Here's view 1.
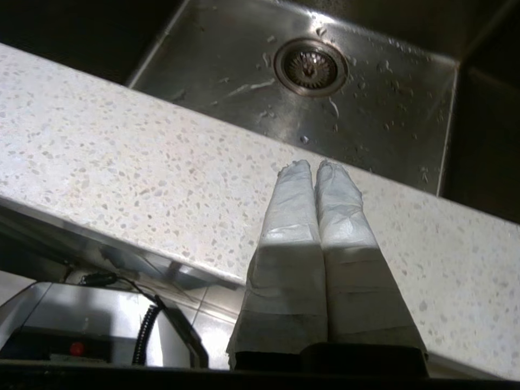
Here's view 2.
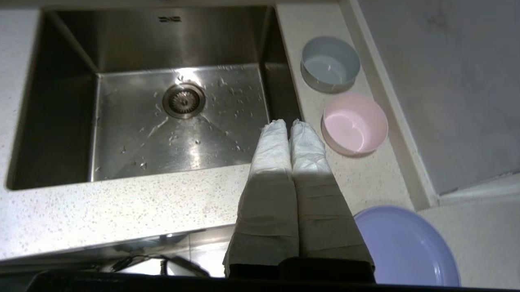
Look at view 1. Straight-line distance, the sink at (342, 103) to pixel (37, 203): 43.4 centimeters.
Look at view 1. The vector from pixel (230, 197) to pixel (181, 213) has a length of 3.1 centimeters.
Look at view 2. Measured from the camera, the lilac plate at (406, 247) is 42.3 centimeters away.
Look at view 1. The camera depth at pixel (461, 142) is 48.2 centimeters.
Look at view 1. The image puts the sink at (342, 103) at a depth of 52.9 centimeters.
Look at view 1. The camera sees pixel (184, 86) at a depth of 52.6 centimeters.
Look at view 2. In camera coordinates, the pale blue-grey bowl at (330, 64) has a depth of 56.6 centimeters.
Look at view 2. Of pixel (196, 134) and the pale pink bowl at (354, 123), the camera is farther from pixel (196, 134).
